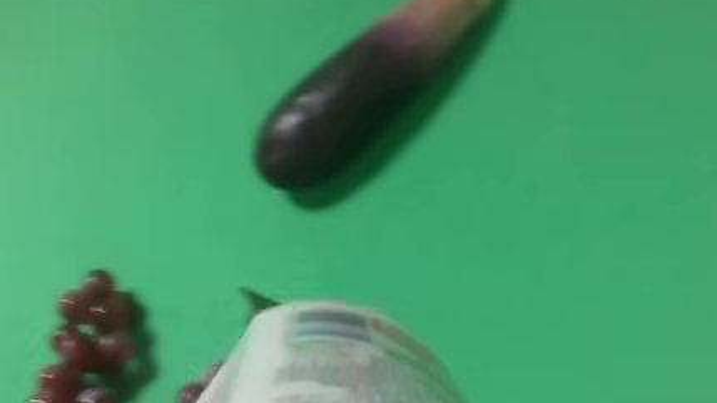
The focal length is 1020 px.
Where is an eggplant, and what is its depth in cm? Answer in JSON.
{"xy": [328, 119], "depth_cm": 50.9}
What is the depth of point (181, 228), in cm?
58.9
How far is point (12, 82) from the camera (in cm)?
74.8
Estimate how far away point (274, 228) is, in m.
0.552
